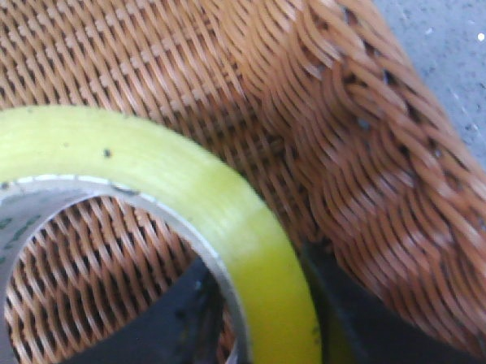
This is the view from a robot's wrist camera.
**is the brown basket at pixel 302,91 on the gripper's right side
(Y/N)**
Y

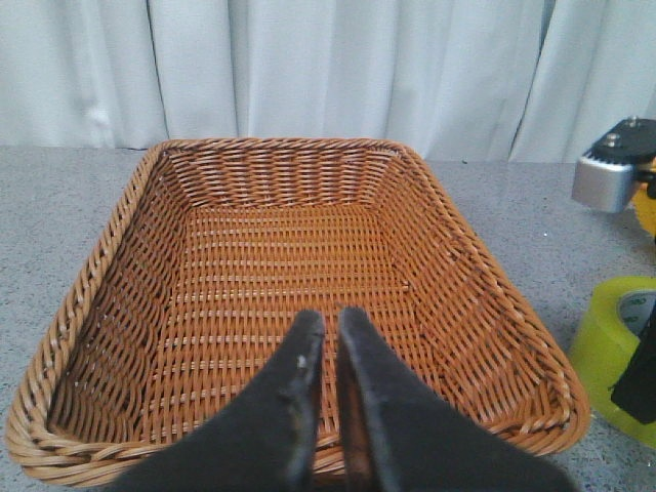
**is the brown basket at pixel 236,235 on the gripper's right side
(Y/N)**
N

